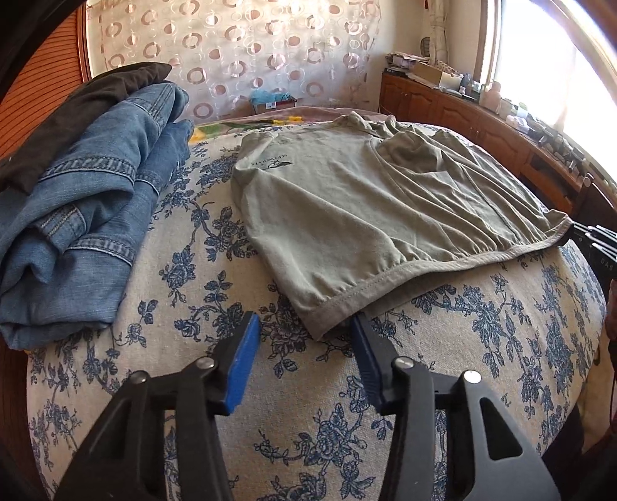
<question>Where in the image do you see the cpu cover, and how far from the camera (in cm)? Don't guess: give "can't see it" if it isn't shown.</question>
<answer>can't see it</answer>
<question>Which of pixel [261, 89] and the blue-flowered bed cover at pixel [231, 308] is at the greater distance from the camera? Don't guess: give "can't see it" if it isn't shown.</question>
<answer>pixel [261, 89]</answer>
